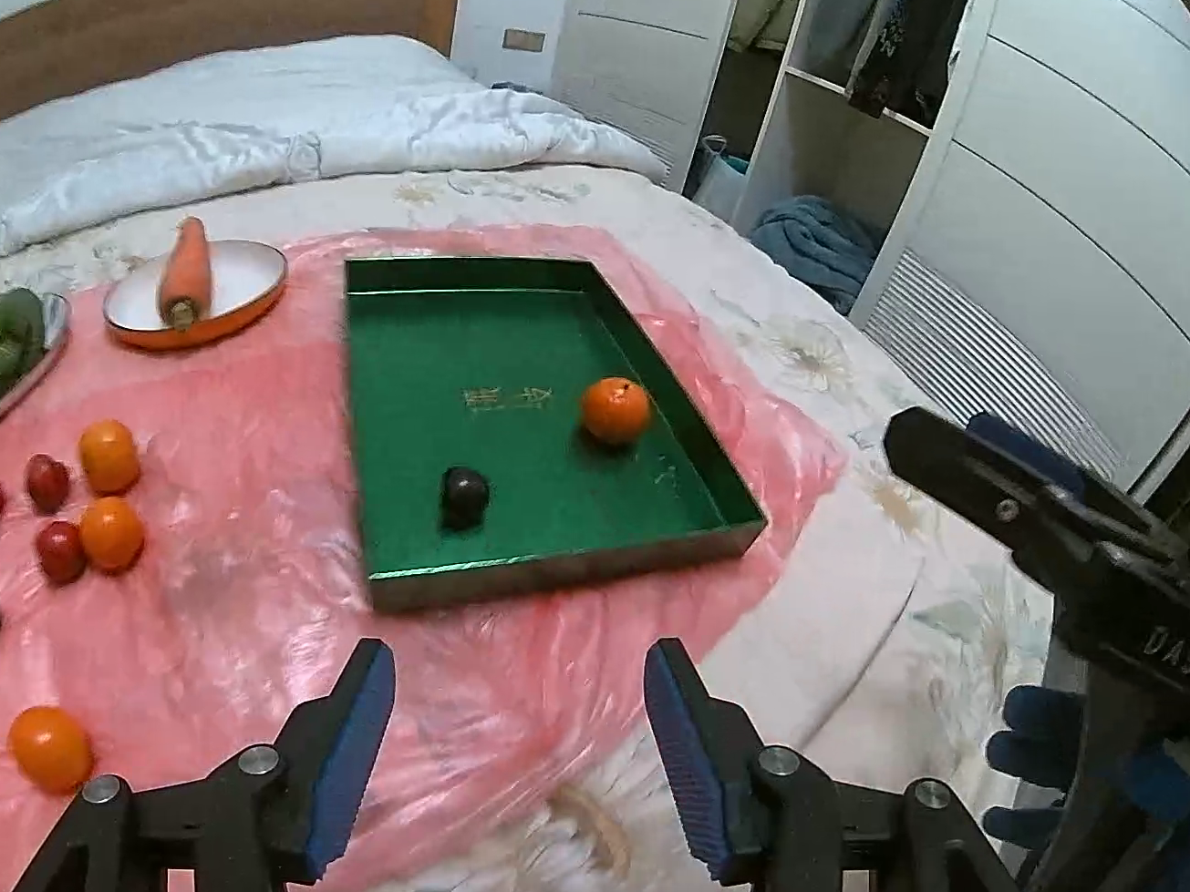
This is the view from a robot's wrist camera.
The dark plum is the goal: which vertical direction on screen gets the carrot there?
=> down
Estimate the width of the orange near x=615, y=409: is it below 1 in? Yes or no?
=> no
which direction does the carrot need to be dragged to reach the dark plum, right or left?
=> right
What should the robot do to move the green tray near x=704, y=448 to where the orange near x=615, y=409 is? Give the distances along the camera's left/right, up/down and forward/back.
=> left: 2.4 in; up: 0.9 in; back: 0.5 in
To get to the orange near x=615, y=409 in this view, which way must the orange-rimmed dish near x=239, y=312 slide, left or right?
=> right
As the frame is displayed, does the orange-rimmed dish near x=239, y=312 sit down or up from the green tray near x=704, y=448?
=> up
